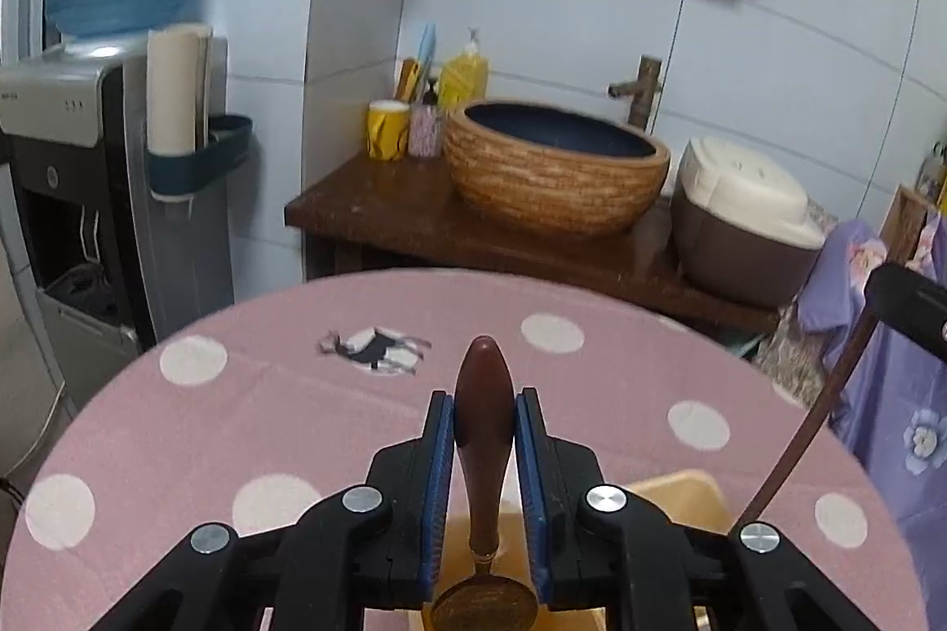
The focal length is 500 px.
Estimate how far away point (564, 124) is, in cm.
97.0
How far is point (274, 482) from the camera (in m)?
0.33
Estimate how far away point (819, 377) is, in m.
0.67
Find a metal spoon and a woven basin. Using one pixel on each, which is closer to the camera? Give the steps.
Metal spoon: at (485, 607), depth ~ 12.4 cm
Woven basin: at (549, 169), depth ~ 67.2 cm
Comparison: 12.4 < 67.2
Closer to the camera: metal spoon
